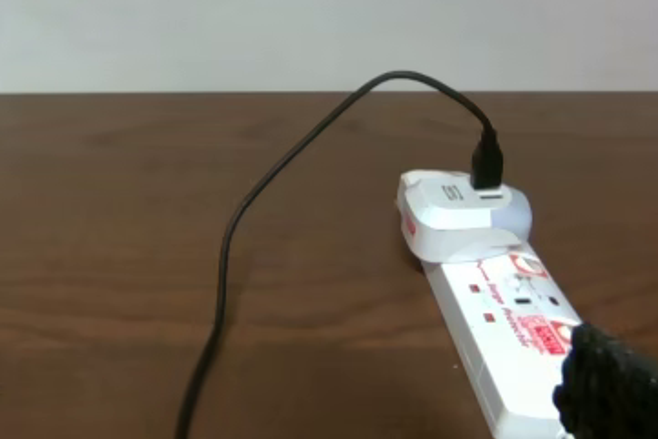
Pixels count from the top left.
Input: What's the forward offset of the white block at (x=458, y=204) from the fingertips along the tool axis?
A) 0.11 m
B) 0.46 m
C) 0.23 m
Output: C
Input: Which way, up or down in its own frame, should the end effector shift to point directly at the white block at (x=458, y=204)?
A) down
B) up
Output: A
